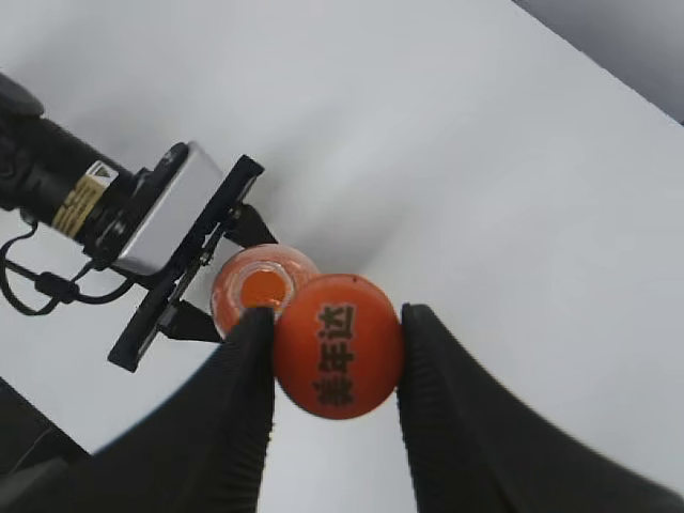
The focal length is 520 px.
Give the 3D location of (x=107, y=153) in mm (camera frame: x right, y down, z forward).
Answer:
(-211, -75, 471)

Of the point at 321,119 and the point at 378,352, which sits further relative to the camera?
the point at 321,119

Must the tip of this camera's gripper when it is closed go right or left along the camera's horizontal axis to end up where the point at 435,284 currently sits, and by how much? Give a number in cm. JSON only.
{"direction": "right", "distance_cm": 8.1}

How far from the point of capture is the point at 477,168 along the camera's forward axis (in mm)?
486

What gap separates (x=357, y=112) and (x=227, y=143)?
12.4 cm

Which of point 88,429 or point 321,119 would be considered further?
point 321,119

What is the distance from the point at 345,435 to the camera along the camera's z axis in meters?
0.43

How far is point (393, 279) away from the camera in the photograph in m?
0.46

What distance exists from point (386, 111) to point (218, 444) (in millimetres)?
450

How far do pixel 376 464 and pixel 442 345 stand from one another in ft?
1.22

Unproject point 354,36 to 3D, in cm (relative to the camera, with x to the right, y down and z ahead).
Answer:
(1.0, -19.2, 50.6)

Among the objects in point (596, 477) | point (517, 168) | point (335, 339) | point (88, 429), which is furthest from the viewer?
point (517, 168)

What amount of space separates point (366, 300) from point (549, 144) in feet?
1.44

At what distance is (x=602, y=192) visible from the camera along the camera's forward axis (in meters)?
0.49

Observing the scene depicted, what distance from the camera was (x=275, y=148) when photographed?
48.0 centimetres

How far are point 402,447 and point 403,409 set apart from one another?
352 millimetres

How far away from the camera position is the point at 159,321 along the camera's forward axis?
1.118 feet

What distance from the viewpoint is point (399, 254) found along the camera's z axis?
46.6cm

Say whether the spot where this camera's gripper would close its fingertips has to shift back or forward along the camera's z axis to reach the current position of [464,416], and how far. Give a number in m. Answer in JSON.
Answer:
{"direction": "back", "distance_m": 0.045}

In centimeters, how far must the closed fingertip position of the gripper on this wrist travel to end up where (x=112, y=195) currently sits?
25.0

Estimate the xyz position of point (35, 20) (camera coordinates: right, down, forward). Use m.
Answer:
(-0.288, -0.202, 0.493)

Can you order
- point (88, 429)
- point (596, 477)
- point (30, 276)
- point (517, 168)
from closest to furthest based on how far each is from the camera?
point (596, 477) < point (30, 276) < point (88, 429) < point (517, 168)

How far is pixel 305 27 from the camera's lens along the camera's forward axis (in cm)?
50.5

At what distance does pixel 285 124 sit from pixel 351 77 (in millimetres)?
77

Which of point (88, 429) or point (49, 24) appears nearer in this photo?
point (88, 429)

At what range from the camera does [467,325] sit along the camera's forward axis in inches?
17.96

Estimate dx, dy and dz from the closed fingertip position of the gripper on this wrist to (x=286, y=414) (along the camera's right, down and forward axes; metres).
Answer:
(-0.046, 0.121, 0.313)
